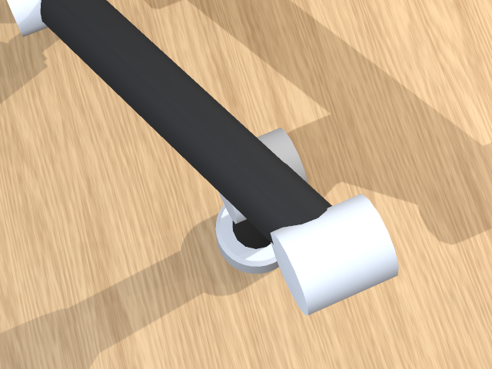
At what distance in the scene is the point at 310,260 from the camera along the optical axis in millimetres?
588

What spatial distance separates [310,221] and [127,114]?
0.42 meters

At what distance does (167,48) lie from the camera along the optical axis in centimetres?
100.6

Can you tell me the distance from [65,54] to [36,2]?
11.90 inches

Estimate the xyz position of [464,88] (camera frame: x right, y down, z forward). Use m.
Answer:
(0.220, -0.096, 0.991)

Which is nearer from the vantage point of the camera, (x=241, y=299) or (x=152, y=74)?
(x=152, y=74)

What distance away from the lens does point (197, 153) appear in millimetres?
642

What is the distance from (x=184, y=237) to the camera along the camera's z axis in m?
0.94

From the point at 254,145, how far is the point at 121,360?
0.34 meters

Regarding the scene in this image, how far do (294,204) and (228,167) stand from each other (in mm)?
50

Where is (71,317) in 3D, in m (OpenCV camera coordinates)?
(-0.162, 0.123, 0.914)

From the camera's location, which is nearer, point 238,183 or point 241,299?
point 238,183

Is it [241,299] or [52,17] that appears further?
[241,299]

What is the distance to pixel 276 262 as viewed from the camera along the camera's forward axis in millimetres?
904

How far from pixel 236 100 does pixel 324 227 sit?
0.41 metres

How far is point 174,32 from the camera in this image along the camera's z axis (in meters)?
1.01

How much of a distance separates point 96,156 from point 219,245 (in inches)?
6.24

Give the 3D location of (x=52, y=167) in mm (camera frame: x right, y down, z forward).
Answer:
(-189, -17, 963)

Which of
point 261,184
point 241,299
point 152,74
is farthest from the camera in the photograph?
point 241,299

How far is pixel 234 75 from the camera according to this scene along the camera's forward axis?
1.00 metres

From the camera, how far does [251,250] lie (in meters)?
0.90

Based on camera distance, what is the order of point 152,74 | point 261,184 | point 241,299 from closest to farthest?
point 261,184 → point 152,74 → point 241,299

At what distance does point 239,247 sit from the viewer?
0.90 metres
